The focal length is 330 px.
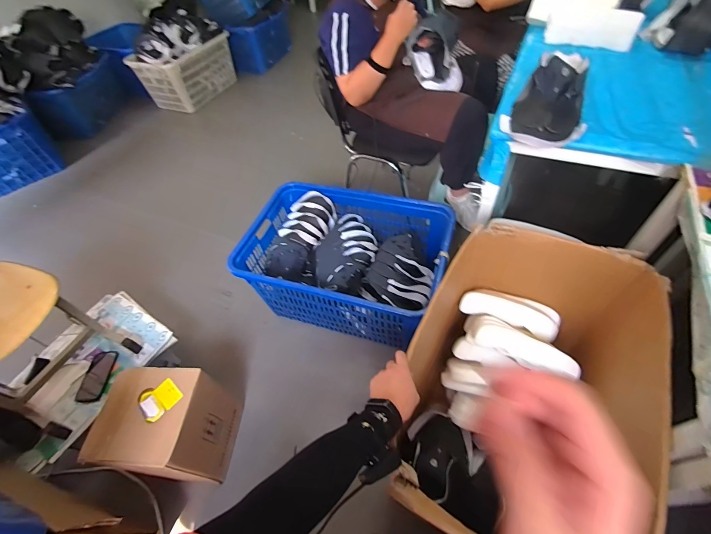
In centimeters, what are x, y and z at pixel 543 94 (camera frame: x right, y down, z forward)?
(47.3, -43.2, 83.6)

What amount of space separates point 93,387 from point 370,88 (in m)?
1.434

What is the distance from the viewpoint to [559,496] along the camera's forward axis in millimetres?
163

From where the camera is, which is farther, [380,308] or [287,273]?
[287,273]

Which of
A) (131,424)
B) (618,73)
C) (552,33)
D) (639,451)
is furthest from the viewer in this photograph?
(552,33)

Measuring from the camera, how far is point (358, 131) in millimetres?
1428

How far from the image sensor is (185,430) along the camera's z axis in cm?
88.9

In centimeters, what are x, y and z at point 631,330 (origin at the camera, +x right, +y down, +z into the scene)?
(64.2, 14.9, 77.5)

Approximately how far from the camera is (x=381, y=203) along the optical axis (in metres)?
1.407

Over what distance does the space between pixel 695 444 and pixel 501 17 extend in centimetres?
197.3

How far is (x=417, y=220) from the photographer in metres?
1.382

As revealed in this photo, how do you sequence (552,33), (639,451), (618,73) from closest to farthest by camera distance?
(639,451) → (618,73) → (552,33)

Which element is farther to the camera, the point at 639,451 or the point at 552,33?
the point at 552,33

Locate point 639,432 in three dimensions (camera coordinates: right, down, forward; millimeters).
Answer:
(533, 310, 623)

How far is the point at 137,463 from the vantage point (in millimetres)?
835

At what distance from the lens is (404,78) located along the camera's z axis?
49.81 inches

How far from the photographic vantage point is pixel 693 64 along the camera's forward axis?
1.060 m

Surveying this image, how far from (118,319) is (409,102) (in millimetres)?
1380

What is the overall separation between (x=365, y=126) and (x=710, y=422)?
51.28 inches

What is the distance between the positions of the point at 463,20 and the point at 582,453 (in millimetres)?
2245

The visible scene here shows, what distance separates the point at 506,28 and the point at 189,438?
7.447 feet

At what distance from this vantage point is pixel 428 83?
1.323 meters

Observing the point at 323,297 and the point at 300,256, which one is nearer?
the point at 323,297
